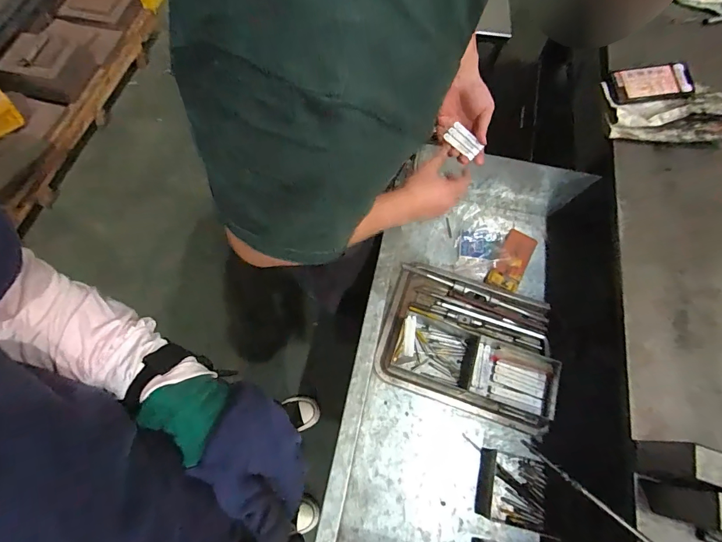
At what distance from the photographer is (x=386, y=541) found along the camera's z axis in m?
0.647

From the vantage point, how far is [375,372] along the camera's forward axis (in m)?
0.739

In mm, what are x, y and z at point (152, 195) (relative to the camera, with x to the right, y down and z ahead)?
(-772, -279, 1443)

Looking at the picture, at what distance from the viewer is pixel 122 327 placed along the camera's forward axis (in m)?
0.323

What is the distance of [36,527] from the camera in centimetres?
18.3

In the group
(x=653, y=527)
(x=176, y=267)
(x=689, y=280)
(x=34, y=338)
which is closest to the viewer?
(x=34, y=338)

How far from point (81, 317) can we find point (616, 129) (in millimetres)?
868

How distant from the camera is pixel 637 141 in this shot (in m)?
0.724

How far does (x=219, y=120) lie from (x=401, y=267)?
609 millimetres

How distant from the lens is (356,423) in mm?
558

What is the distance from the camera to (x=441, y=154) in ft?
2.028

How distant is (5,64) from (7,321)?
164.1cm

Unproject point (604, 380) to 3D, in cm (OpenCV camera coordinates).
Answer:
(45.9, 20.7, 73.7)

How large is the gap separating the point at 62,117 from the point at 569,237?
1753 mm

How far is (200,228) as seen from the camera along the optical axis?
1.428 meters

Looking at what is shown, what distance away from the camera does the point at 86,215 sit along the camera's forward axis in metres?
1.429

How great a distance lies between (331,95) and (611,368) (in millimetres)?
777

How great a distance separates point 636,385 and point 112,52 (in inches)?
80.53

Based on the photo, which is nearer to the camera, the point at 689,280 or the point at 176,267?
the point at 689,280

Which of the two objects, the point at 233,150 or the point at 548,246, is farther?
the point at 548,246

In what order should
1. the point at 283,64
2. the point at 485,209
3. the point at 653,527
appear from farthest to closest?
the point at 485,209
the point at 653,527
the point at 283,64

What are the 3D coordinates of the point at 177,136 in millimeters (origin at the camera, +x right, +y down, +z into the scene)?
(-719, -529, 1532)

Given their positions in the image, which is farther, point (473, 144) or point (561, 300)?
point (561, 300)
